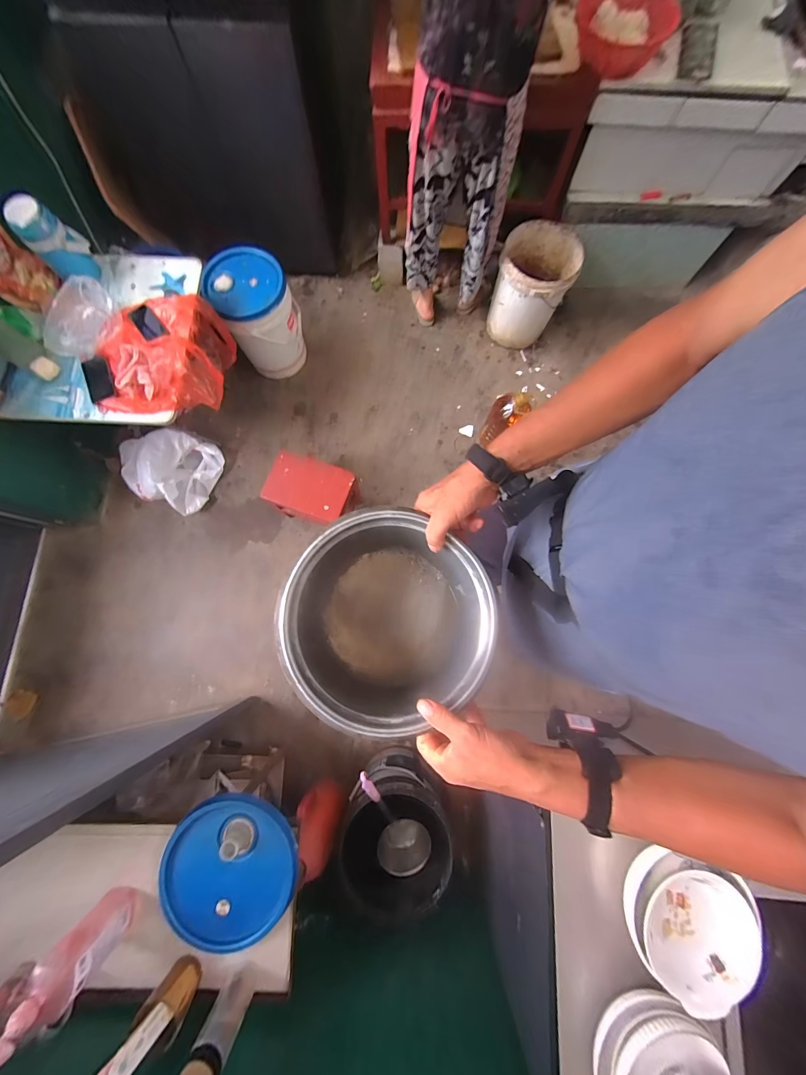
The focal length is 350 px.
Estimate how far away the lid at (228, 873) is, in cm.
79.0
